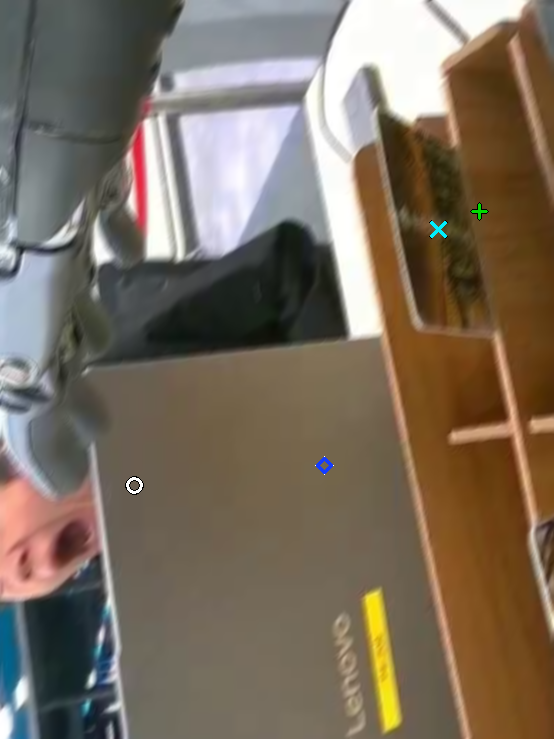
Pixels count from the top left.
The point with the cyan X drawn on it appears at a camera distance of 6.0 in.
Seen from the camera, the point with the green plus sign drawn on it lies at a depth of 6.5 in.
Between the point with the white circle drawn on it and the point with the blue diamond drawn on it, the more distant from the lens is the point with the blue diamond drawn on it.
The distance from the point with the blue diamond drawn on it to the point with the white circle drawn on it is 4.2 in.
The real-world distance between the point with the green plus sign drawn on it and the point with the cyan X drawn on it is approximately 0.8 in.
